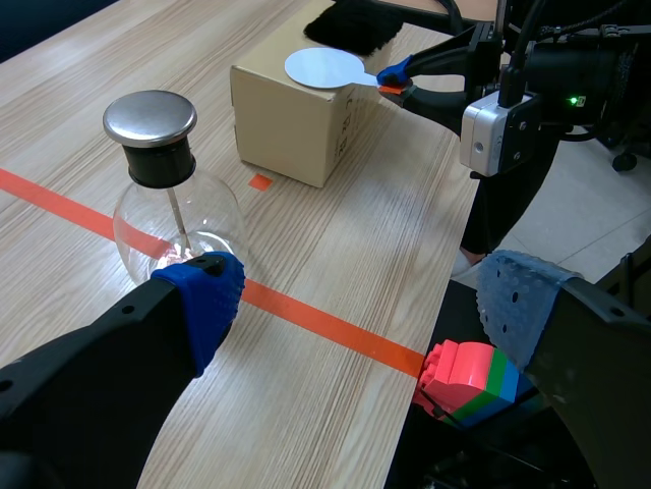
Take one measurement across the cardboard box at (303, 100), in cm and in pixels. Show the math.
Physical span ≈ 13.2 cm
Opposite edges: (259, 45), (345, 153)
Span in the image = √((345 - 259)² + (153 - 45)²) = 138 px
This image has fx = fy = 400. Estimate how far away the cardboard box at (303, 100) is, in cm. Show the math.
Distance = focal length × physical span / span in the image = 400 × 13.2 / 138 = 38.3 cm
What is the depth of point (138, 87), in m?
0.487
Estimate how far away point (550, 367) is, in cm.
9.3
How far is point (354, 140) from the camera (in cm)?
45.8
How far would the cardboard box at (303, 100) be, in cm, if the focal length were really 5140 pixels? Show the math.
Distance = focal length × physical span / span in the image = 5140 × 13.2 / 138 = 491.7 cm
